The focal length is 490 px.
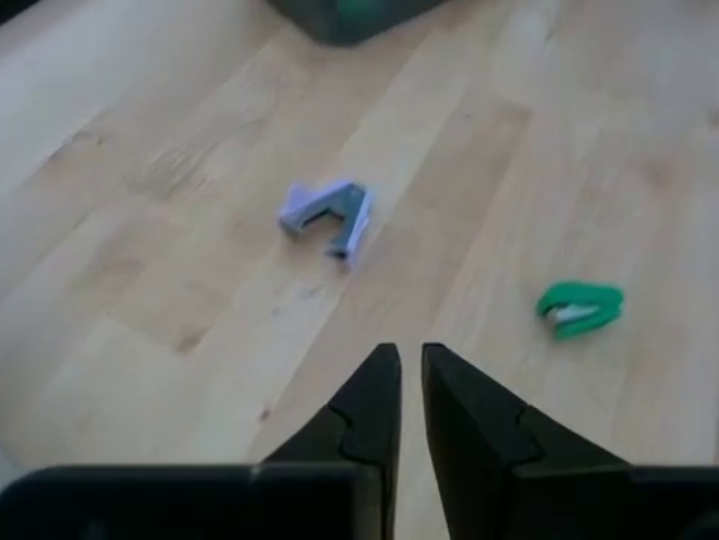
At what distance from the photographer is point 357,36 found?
33.8cm

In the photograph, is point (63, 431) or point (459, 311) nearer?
point (63, 431)

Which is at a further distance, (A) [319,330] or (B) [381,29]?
(B) [381,29]

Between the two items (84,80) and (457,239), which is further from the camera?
(84,80)

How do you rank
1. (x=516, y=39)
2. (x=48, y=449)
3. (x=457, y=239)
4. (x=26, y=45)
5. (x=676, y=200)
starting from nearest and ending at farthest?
(x=48, y=449)
(x=457, y=239)
(x=676, y=200)
(x=26, y=45)
(x=516, y=39)

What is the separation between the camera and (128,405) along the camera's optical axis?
0.21 meters

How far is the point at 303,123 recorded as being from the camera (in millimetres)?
303

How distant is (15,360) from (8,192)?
100mm

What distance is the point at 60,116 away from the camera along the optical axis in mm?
291

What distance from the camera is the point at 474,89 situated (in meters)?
0.33

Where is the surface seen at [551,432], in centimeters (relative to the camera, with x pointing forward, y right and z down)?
(6.5, 2.6, 2.2)

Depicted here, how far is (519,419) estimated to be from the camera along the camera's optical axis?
0.227ft

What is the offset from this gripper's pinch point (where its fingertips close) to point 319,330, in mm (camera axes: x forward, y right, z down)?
(123, -30, 9)

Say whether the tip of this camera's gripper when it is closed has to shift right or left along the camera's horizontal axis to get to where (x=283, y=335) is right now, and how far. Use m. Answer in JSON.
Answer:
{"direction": "left", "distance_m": 0.047}

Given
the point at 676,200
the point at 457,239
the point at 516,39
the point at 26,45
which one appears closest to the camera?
the point at 457,239

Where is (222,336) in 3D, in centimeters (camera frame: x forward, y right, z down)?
(22.7, -6.4, 3.1)

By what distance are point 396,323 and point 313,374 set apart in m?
0.05

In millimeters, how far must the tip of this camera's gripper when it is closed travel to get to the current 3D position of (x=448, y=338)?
130

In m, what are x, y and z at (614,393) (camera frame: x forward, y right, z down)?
(0.226, 0.121, 0.058)

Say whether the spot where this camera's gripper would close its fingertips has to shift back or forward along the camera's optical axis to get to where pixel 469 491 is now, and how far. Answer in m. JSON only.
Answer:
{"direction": "back", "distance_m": 0.036}

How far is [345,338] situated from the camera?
0.760 ft

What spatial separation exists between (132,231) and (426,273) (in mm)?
155

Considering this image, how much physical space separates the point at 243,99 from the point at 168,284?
5.39 inches

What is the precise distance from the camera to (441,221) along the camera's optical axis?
0.27m

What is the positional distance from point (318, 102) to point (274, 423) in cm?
20.3

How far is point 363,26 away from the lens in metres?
0.33

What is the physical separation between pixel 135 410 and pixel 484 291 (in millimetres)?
173
